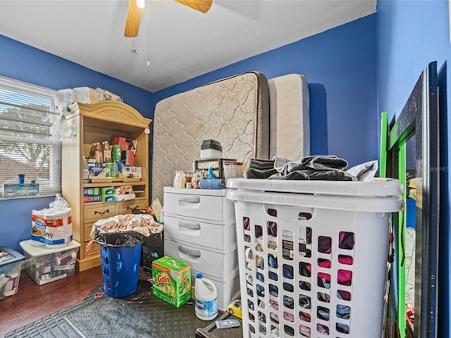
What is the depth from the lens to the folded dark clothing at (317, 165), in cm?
65.3
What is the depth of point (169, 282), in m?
1.604
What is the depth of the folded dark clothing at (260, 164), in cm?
82.8
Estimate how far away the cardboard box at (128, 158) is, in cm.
296.0
